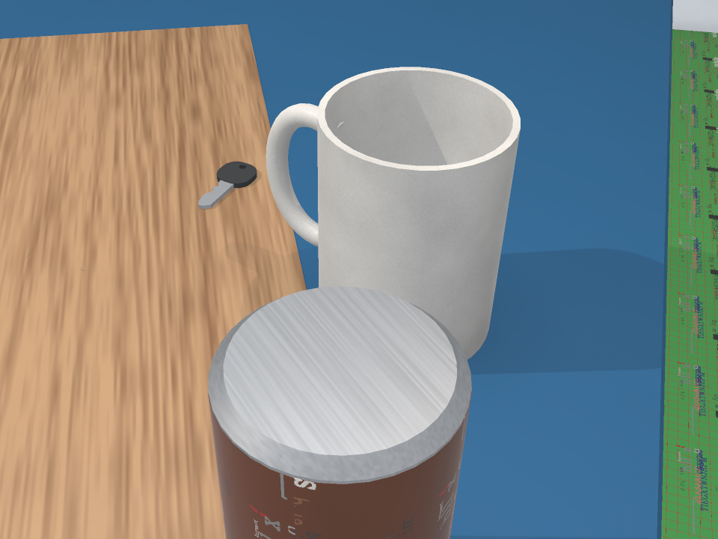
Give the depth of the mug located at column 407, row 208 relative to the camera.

33.2 cm

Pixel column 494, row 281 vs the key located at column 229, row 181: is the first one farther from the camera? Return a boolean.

False

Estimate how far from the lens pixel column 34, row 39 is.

62.8 cm

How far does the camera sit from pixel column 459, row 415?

21.6 cm

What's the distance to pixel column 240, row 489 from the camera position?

22.0 cm

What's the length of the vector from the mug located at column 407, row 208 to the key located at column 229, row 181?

18.6 cm

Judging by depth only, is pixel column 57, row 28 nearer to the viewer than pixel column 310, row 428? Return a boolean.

False

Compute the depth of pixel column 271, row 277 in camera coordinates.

43.7 cm

